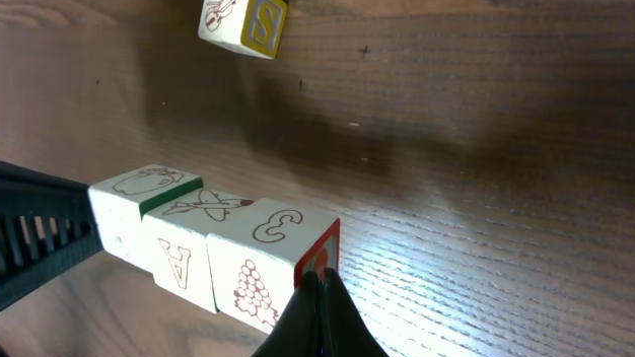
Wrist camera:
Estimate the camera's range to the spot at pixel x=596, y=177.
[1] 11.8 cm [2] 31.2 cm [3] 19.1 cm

[1]

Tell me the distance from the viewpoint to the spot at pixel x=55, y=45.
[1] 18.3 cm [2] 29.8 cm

[2]

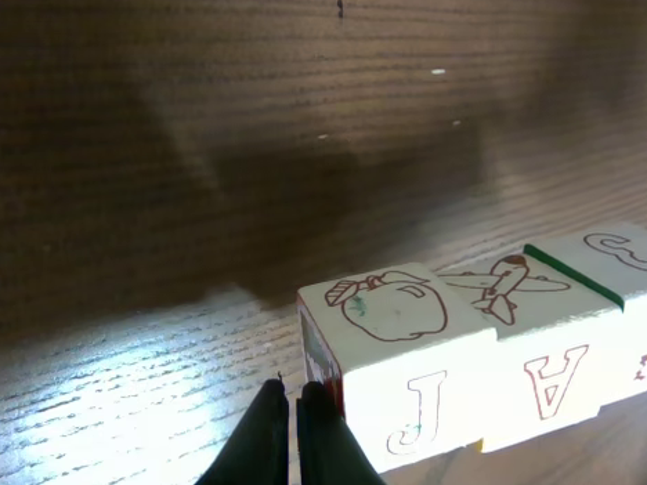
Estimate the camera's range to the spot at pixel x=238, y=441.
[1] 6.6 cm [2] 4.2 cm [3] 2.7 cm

[1]

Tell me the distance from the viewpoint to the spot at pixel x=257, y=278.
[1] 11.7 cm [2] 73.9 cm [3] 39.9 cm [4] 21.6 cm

[1]

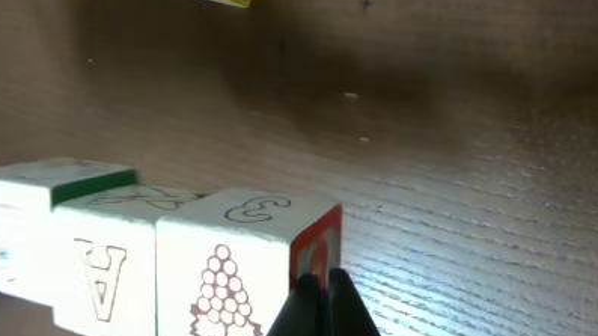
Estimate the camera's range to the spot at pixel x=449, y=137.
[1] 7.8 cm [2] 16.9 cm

[2]

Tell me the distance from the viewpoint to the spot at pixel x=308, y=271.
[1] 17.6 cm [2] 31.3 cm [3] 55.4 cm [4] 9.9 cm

[4]

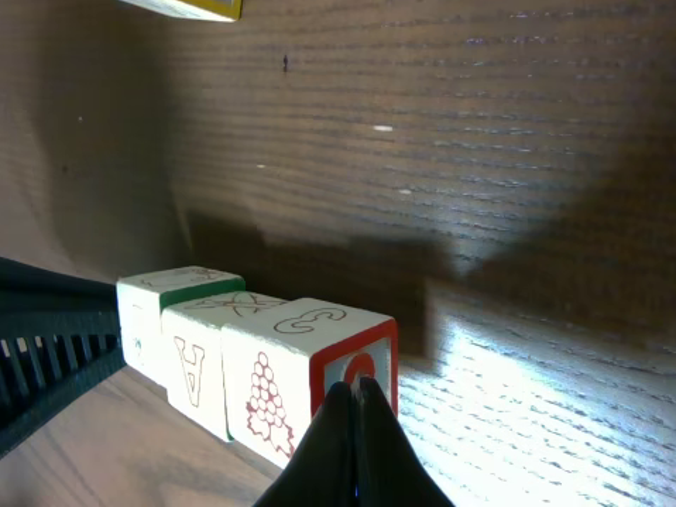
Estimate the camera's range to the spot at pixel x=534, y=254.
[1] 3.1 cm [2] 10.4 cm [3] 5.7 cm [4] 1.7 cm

[2]

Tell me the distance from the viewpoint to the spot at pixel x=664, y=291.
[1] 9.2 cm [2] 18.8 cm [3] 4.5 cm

[1]

